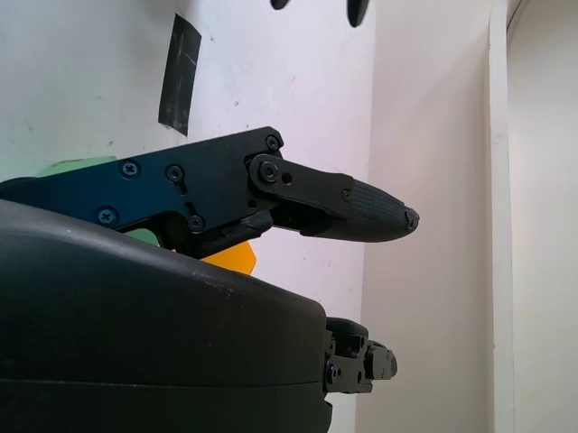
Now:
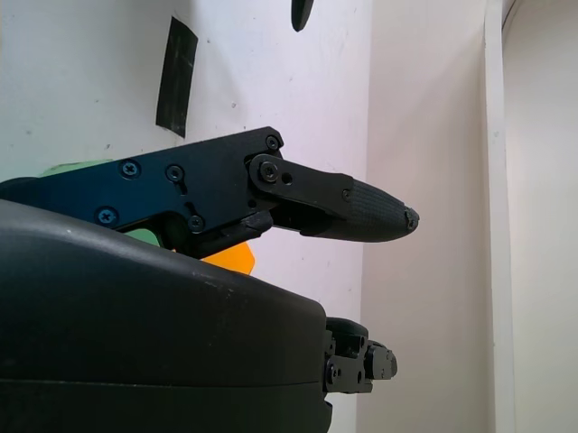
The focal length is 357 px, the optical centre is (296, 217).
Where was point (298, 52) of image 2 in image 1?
[301, 52]
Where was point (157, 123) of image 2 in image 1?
[159, 120]
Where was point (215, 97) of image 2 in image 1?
[218, 96]
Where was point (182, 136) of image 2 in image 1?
[185, 134]
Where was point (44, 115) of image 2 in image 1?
[46, 112]
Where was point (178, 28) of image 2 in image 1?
[181, 26]
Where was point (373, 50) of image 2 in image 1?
[376, 51]
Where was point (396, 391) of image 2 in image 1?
[395, 393]
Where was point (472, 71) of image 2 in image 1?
[476, 73]
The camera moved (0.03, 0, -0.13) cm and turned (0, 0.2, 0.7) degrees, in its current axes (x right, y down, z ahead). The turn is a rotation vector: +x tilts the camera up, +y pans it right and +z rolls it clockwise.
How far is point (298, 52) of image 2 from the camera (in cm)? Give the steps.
In image 1: (301, 52)
Lens distortion: small
Without the rotation = (301, 52) rotated by (0, -0.2, -0.7) degrees = (298, 52)
Parallax in x = 298 - 298 = 0 px, too small to triangulate
Depth: about 46.2 cm
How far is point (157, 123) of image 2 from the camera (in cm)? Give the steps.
In image 1: (159, 120)
Lens distortion: small
Without the rotation = (159, 120) rotated by (0, -0.2, -0.7) degrees = (156, 122)
Parallax in x = 156 - 157 = -1 px, too small to triangulate
Depth: about 24.8 cm
